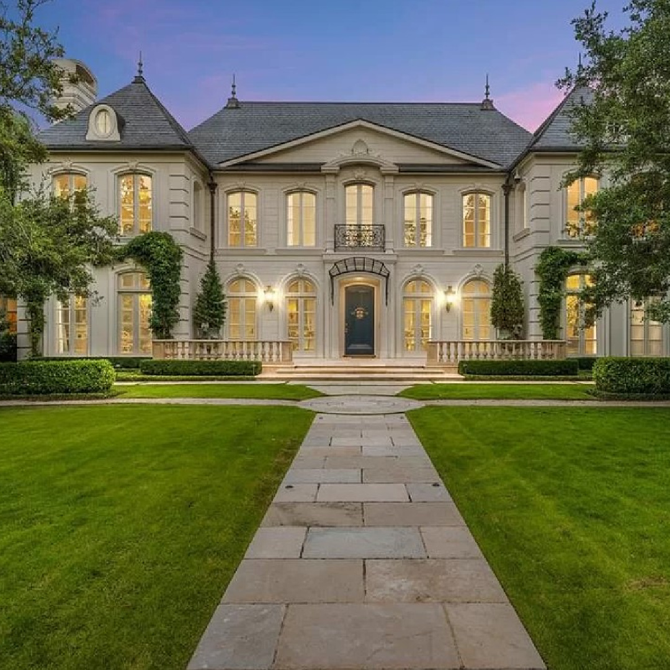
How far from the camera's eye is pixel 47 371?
13.6 metres

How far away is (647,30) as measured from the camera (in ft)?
34.3

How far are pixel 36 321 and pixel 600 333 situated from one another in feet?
68.5

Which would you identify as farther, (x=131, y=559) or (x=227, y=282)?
(x=227, y=282)

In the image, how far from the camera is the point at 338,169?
21.5 m

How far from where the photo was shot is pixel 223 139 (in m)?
23.6

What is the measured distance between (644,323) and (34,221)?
66.0ft

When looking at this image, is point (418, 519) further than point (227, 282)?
No

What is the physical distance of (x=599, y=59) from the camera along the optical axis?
12.0 metres

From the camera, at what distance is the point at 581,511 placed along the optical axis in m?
4.80

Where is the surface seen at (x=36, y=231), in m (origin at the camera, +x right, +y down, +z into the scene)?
(-5.68, -1.98, 9.98)

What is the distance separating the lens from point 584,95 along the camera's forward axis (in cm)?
2084

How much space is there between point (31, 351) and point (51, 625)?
18966 millimetres

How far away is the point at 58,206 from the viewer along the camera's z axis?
501 inches

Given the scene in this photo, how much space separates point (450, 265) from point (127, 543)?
1927cm

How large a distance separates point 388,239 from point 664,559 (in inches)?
729

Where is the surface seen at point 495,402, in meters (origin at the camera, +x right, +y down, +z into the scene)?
(3.69, 1.55, 12.07)

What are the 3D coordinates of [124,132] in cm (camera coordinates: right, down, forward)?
(-793, -763, 1975)

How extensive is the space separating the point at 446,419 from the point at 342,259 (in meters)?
12.6

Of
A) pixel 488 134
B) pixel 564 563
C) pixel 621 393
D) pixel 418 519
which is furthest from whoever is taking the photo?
pixel 488 134

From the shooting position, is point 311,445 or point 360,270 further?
point 360,270

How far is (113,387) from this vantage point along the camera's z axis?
1466cm

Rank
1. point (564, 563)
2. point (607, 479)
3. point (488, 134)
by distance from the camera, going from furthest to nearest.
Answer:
point (488, 134) > point (607, 479) > point (564, 563)
